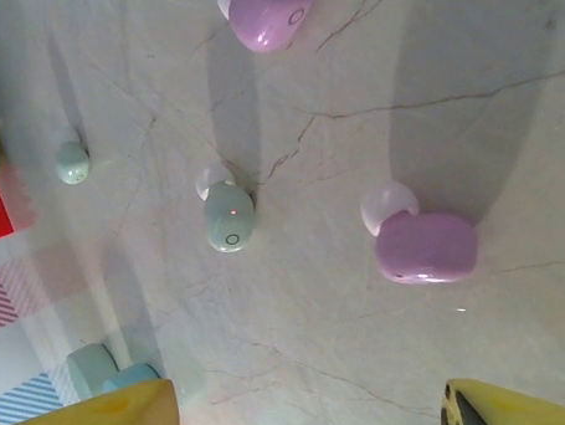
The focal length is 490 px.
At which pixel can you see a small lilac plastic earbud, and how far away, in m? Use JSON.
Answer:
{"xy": [421, 244], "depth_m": 0.093}

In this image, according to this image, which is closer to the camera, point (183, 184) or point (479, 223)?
point (479, 223)

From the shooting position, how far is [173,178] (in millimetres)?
186

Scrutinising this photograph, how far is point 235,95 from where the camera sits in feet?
0.459

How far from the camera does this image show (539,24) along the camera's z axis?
7.5 centimetres

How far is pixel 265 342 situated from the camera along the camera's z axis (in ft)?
0.588

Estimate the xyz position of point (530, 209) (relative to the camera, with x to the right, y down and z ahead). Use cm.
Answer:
(4.5, -0.1, 8.7)

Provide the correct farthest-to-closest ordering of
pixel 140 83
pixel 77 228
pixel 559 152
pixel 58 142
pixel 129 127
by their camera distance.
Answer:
pixel 77 228, pixel 58 142, pixel 129 127, pixel 140 83, pixel 559 152

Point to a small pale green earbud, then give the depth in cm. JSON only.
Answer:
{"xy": [229, 213], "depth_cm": 14.6}

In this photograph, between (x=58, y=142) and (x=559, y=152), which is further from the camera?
(x=58, y=142)

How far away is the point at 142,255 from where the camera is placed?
0.791 feet

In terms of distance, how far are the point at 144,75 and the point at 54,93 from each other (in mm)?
103

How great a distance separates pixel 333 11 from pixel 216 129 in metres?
0.060

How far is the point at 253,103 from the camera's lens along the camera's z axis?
135 mm

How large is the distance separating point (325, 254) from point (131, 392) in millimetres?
66

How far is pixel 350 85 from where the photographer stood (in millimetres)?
107

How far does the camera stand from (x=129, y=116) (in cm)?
19.6

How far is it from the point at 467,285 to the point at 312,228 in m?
0.047

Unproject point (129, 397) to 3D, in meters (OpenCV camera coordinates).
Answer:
(-0.026, 0.031, 0.082)
